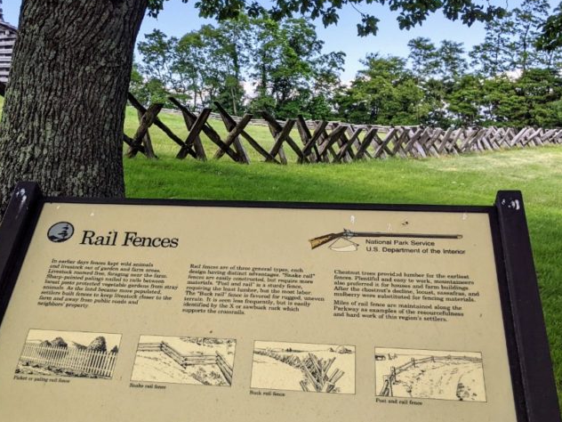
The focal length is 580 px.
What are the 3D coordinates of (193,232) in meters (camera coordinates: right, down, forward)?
(-0.37, 0.09, 2.38)

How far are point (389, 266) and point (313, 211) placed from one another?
38 cm

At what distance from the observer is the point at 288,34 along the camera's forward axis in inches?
2648

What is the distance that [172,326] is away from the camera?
2.10 metres

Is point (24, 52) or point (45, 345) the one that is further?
point (24, 52)

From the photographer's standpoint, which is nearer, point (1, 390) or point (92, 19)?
point (1, 390)

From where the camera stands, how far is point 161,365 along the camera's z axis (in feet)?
6.64

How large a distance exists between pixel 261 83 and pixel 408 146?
44.7 m

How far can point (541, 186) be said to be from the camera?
17954 millimetres

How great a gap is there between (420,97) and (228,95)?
70.8 ft

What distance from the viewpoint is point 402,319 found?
2114 mm

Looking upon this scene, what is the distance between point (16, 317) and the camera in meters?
2.14

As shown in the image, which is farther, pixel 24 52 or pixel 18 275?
pixel 24 52

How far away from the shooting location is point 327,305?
2144mm

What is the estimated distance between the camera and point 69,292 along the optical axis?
2.21m

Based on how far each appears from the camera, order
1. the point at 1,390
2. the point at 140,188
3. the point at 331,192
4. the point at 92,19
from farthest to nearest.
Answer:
1. the point at 331,192
2. the point at 140,188
3. the point at 92,19
4. the point at 1,390

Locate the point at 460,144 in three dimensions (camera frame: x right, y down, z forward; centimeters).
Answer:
(891, -335, 2979)

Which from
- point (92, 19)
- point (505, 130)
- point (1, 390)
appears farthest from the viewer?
point (505, 130)

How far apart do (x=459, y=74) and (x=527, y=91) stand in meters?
8.15

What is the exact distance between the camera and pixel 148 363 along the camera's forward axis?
2.03 metres

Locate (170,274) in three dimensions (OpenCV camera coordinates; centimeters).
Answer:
(-44, 25, 225)

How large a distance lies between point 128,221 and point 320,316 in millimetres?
910

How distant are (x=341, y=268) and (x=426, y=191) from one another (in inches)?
425
